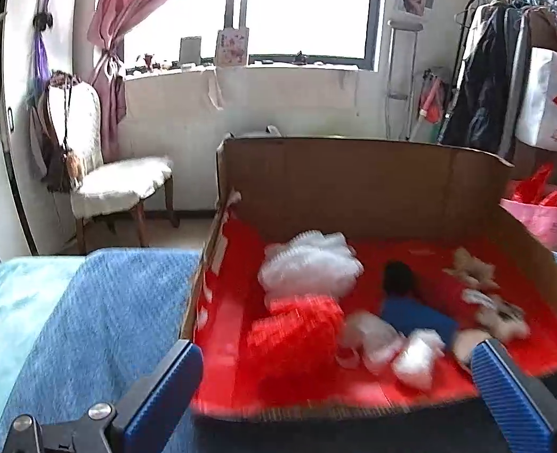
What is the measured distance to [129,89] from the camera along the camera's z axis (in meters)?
1.727

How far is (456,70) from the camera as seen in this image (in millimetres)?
1411

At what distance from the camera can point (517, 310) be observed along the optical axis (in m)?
0.272

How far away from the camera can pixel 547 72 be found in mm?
632

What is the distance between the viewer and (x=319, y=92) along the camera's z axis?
66.31 inches

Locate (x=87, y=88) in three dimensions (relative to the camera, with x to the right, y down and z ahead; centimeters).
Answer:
(-115.1, -80.2, 155.9)

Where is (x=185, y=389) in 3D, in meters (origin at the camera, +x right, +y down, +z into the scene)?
(-0.032, 0.051, 0.094)

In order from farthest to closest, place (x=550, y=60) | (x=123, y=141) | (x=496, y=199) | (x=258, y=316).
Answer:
(x=123, y=141) > (x=550, y=60) > (x=496, y=199) > (x=258, y=316)

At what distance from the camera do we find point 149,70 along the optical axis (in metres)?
1.718

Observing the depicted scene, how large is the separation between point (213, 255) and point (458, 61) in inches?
67.20

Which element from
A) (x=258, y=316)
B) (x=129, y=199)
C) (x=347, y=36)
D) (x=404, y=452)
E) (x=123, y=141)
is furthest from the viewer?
(x=123, y=141)

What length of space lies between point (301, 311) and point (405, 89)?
1.704 metres

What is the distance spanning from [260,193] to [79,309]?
0.254 m

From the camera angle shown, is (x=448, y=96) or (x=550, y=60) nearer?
(x=550, y=60)

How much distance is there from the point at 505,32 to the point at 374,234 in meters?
0.967

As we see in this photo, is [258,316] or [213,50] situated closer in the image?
[258,316]

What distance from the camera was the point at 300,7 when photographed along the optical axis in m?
1.576

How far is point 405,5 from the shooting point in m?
1.397

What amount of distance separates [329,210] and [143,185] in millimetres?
1301

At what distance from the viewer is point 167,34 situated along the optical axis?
1.661 metres

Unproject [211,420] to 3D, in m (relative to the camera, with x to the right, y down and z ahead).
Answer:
(-0.055, 0.141, 0.210)

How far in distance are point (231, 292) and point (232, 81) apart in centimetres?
164.4

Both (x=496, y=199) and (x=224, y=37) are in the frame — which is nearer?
(x=496, y=199)
